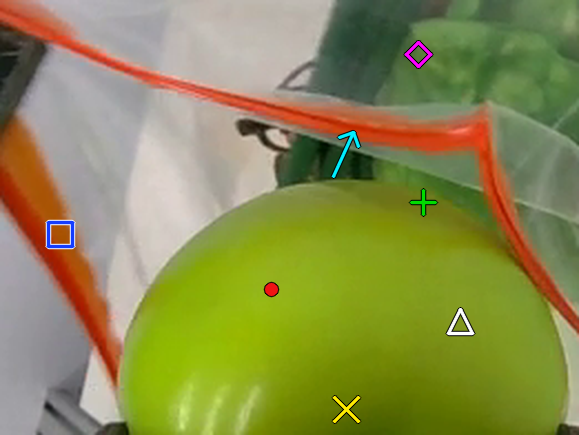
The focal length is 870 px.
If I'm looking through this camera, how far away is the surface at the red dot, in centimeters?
12.0cm
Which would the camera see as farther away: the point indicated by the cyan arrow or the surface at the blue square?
The surface at the blue square
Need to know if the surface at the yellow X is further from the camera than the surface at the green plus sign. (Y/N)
N
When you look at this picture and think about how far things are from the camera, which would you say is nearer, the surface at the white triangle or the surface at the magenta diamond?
The surface at the white triangle
